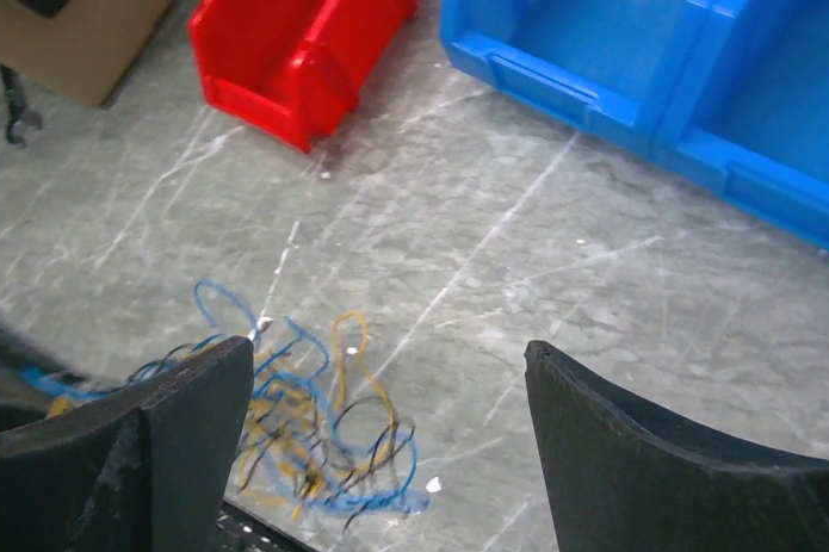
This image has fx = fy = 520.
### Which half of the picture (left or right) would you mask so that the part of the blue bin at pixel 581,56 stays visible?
left

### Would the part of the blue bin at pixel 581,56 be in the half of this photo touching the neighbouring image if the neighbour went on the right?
yes

